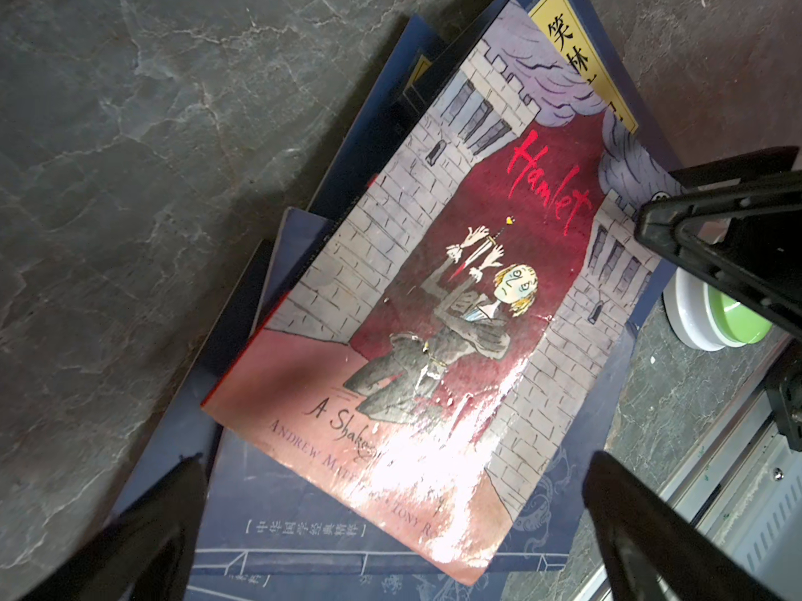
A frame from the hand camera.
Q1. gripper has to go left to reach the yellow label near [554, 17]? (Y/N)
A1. N

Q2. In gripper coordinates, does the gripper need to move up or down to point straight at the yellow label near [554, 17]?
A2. up

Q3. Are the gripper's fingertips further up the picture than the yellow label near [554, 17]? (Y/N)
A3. N

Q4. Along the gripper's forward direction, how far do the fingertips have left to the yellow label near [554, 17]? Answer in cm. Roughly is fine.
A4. 18 cm

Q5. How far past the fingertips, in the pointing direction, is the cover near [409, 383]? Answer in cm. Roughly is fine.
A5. 5 cm

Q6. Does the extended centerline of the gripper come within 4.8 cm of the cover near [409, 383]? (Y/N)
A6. Y

